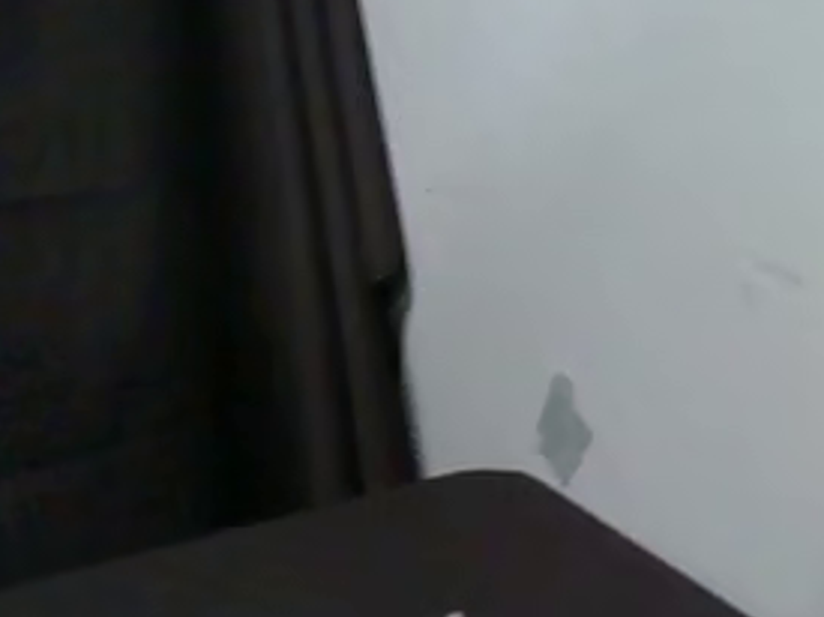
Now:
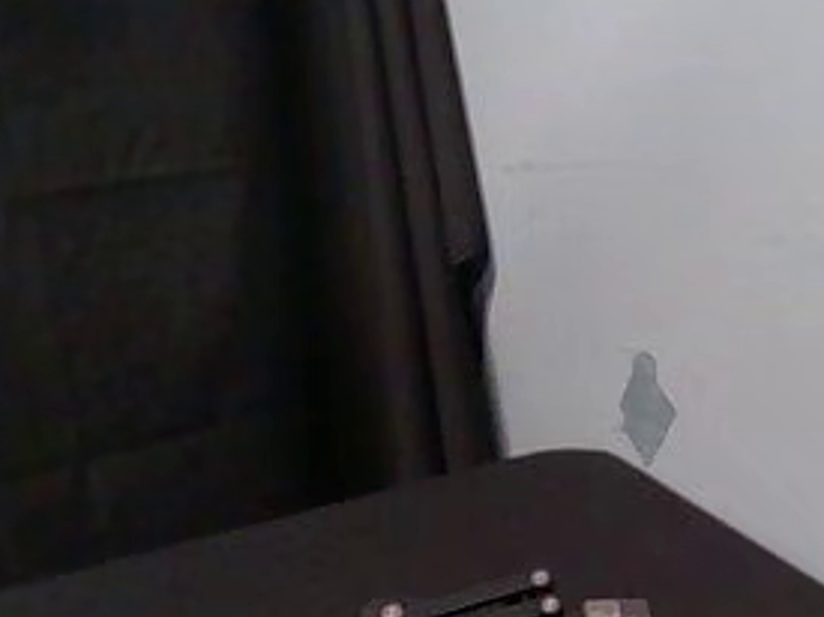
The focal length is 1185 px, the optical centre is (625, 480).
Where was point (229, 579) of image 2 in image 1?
[140, 605]
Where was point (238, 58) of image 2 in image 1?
[149, 74]
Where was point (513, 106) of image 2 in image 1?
[430, 129]
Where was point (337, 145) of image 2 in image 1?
[251, 163]
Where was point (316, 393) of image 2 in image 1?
[229, 412]
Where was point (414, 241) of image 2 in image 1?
[330, 260]
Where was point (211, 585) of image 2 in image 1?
[121, 611]
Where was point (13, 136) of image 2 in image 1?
out of view
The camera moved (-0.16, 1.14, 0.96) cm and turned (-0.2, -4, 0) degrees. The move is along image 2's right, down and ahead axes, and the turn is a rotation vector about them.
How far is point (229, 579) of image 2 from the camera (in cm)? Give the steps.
Same point in image 1: (140, 605)
Lens distortion: small
With the camera's turn undone = (140, 605) rotated by (0.2, 4, 0) degrees = (234, 598)
Parallax in y = 598 - 579 = 19 px
Pixels from centre = 598 - 480 = 118 px
Depth = (focal length · move down - pixels from centre · move ahead) / parallax = (1185 · 1.14 - 118 · 0.96) / 19 = (1350.9 - 113.28) / 19 = 1237.62 / 19 = 65.1 cm
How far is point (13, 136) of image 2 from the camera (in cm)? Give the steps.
Same point in image 1: out of view, so can't triangulate
Depth by eye ≈ 73.8 cm
